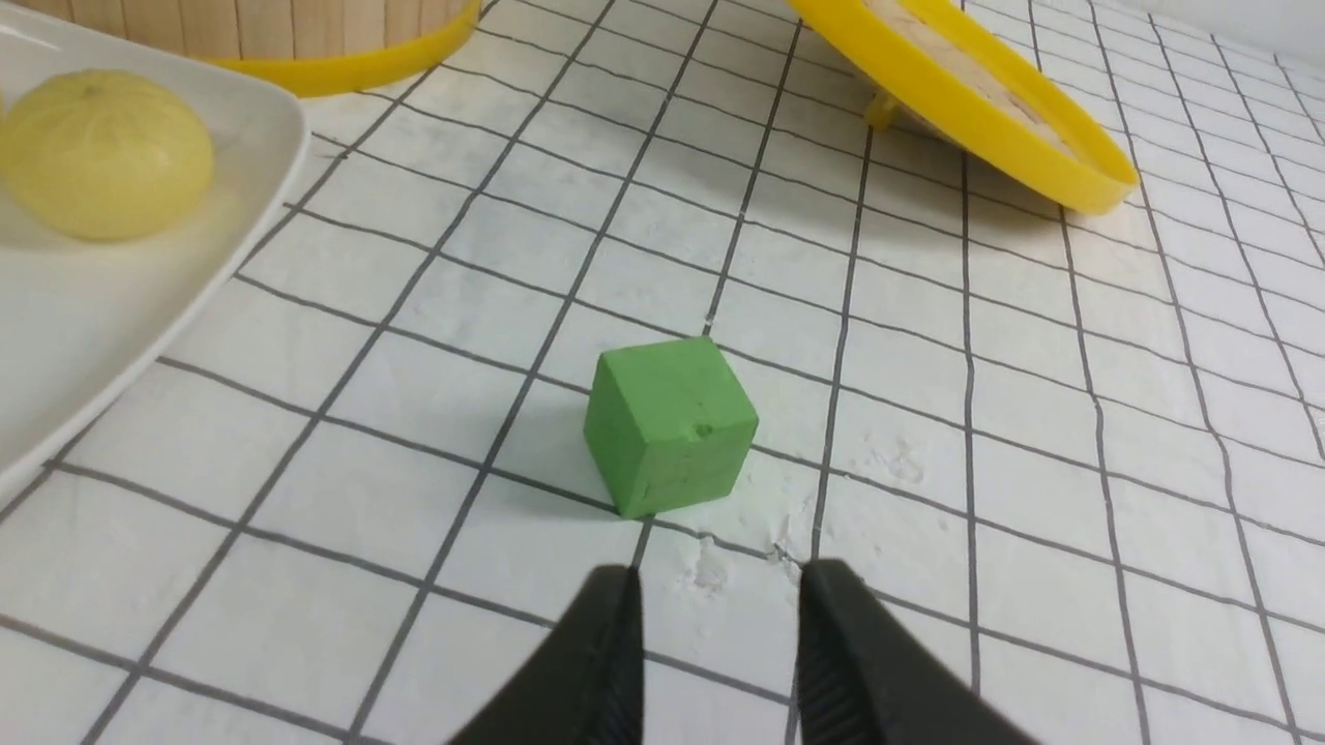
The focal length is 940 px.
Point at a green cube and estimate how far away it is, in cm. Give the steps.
Location: (669, 420)
Edges: (651, 345), (690, 504)
Apparent span = sqrt((690 - 651)**2 + (504 - 345)**2) = 164 px
Real span ~ 4.6 cm
Depth = focal length * real span / apparent span = 940 * 4.6 / 164 = 26.4 cm
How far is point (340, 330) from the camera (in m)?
0.28
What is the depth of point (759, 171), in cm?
40.7
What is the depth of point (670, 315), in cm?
32.6
